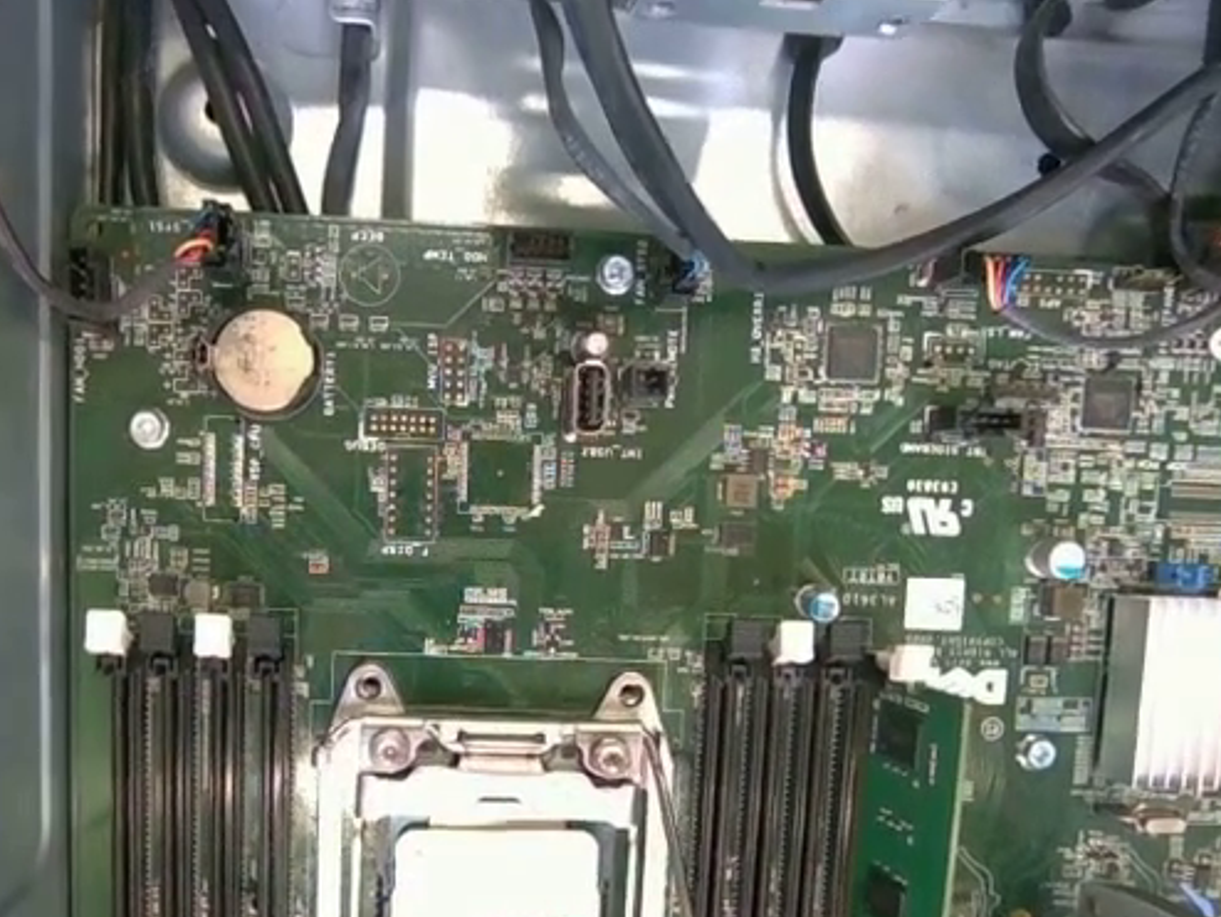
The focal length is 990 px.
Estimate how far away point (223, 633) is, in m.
0.187
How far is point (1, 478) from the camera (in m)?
0.177
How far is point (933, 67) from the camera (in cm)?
21.6
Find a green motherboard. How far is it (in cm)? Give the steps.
Pixel: (493, 465)
Edge pixels: (76, 679), (1109, 671)
Apparent span = sqrt((1109 - 76)**2 + (679 - 671)**2) = 1033 px
Real span ~ 22.5 cm
Depth = focal length * real span / apparent span = 990 * 22.5 / 1033 = 21.6 cm
